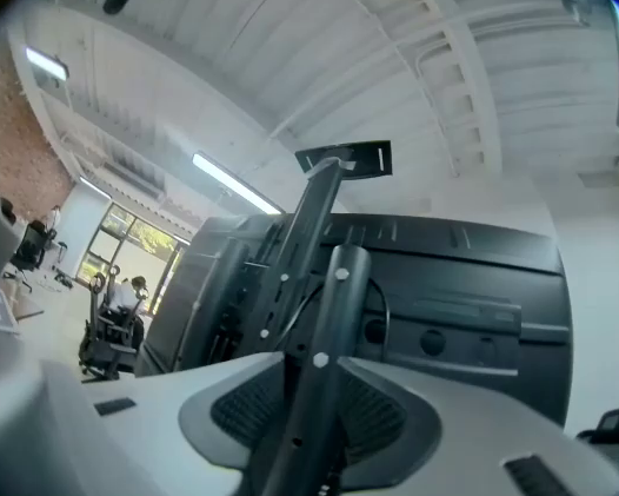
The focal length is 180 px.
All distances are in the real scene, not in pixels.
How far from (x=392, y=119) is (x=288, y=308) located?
166.7 cm

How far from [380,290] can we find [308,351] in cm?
11.7

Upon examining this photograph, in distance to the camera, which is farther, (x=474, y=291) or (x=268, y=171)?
(x=268, y=171)

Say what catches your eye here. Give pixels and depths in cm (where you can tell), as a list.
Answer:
- thin black cable (386, 311)
- stand (325, 318): 17.8 cm

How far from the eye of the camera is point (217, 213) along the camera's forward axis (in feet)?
10.96

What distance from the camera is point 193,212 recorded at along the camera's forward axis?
3618mm

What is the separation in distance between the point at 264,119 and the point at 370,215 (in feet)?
5.05

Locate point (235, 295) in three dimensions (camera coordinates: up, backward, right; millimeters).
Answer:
(-83, -298, -132)

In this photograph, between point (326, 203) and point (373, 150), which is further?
point (373, 150)

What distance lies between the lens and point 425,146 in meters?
1.30

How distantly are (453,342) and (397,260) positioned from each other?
0.19 m

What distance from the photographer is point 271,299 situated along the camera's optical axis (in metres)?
0.27

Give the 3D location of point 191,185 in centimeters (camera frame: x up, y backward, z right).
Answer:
(98.5, -240.9, -180.5)

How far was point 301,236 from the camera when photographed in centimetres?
30.8

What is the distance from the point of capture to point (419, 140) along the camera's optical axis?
4.202 feet

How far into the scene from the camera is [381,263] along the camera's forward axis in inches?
13.08

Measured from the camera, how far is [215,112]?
1.52 metres

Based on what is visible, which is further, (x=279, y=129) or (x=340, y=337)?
(x=279, y=129)
